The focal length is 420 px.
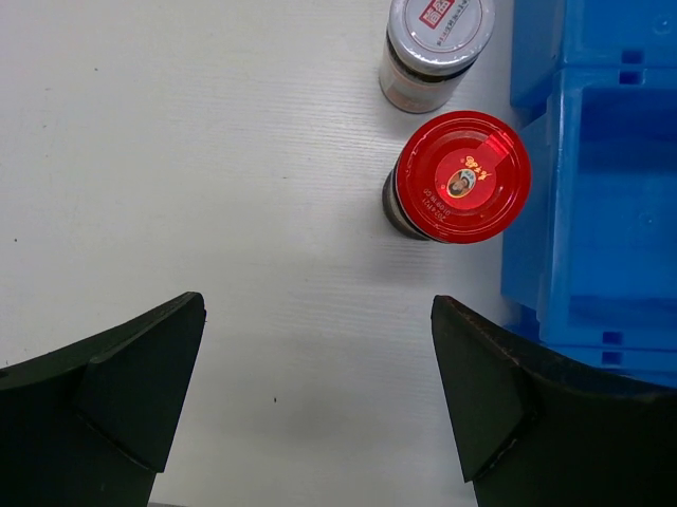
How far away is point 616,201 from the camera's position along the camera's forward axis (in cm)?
32.6

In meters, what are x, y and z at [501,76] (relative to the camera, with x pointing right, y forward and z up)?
(0.137, 0.328, 0.144)

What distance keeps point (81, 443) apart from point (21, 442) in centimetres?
1.6

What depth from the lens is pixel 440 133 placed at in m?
0.204

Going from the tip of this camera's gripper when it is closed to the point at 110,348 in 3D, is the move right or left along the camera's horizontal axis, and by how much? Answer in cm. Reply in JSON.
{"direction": "left", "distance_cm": 4.5}

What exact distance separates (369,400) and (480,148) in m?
0.231

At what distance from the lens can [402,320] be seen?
34.4 cm

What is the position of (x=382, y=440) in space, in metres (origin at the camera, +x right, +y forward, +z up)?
(0.044, 0.350, -0.156)

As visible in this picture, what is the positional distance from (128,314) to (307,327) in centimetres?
15.6

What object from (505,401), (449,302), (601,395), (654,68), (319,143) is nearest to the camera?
(601,395)

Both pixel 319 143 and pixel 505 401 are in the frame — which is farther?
pixel 319 143

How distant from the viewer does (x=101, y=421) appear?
0.087m

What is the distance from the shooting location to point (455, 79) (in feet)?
0.872

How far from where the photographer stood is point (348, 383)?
1.146 ft

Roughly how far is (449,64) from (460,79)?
3.8 cm

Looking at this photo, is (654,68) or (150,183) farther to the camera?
(150,183)

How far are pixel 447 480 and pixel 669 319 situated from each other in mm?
208

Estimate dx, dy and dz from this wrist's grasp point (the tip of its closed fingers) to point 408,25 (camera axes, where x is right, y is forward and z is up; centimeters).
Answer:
(5.1, 9.0, 15.2)

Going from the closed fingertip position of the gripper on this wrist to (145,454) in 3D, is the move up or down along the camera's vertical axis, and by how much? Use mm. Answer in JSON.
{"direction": "down", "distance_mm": 35}

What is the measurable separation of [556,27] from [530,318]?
18.7 centimetres

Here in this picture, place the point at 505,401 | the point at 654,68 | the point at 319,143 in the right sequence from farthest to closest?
the point at 319,143 → the point at 654,68 → the point at 505,401

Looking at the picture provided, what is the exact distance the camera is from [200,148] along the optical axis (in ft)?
1.135

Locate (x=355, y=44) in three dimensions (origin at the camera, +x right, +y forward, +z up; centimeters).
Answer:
(2.1, 33.4, 17.2)

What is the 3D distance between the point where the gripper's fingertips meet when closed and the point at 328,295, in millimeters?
197

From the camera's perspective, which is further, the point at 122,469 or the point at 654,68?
the point at 654,68

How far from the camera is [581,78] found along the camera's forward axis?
220 mm

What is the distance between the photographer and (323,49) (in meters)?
0.335
